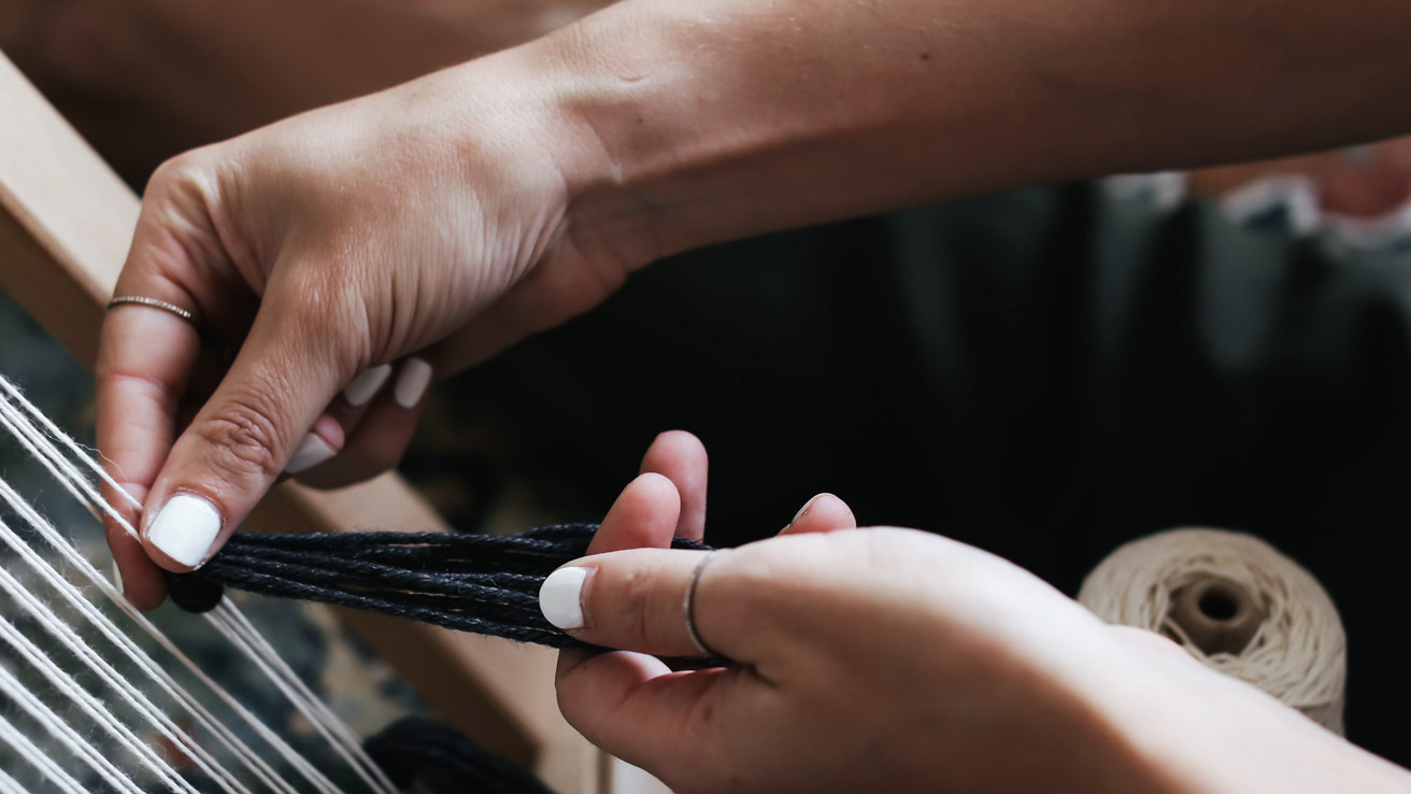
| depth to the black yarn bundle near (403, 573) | 37.3 cm |
